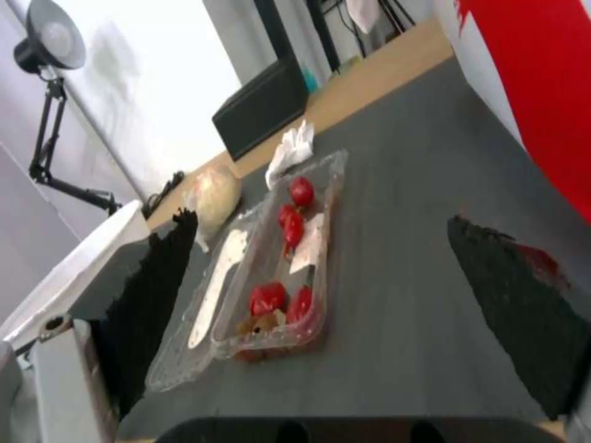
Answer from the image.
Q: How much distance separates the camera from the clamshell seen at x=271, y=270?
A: 32.3 centimeters
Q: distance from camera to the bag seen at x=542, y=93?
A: 14.1 centimeters
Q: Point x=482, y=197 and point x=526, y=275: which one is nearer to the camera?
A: point x=526, y=275
